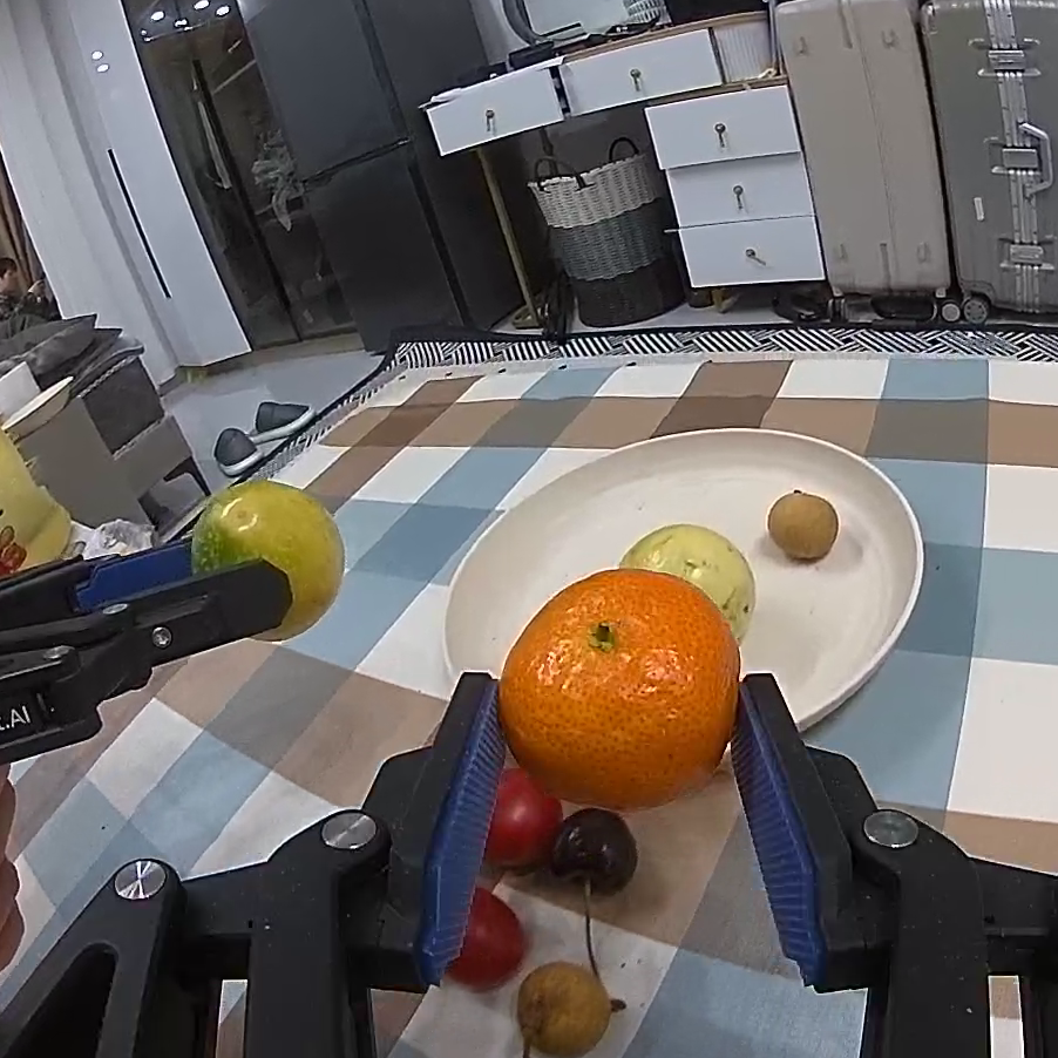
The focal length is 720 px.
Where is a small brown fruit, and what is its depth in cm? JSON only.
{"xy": [801, 523], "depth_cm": 28.6}
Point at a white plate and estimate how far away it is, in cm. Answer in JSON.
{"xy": [849, 644], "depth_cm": 25.3}
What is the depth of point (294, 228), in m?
2.23
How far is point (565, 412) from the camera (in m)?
0.48
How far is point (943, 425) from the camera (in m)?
0.36
